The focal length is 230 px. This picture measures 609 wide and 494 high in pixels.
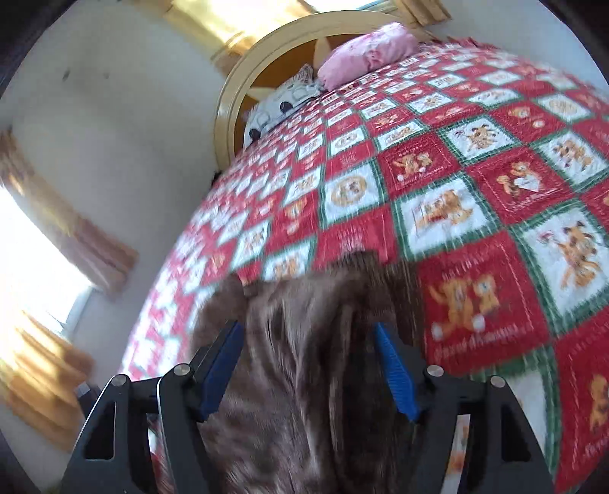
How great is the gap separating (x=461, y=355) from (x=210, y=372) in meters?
0.131

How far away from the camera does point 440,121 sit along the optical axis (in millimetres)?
261

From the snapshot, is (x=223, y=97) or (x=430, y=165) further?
(x=223, y=97)

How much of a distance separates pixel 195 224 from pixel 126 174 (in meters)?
1.339

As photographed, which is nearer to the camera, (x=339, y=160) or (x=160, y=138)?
(x=339, y=160)

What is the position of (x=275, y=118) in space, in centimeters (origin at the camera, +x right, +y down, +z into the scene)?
(-18.0, -81.4, 114.9)

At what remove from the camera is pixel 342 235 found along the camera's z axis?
255 millimetres

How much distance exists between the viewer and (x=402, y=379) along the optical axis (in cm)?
7.2

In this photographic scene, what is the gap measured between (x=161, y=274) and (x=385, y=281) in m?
0.910

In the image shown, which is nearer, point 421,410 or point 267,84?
point 421,410

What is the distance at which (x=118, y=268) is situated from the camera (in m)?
1.212

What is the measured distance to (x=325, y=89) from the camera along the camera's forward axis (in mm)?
982

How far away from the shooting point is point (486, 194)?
0.523ft

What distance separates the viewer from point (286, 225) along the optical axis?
0.347 metres

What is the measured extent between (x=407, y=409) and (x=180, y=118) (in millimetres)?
2153

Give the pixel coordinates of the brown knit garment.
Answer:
(304,342)

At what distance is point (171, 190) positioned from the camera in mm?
1817

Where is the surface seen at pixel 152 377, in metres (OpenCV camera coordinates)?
(-0.331, 0.248, 0.377)
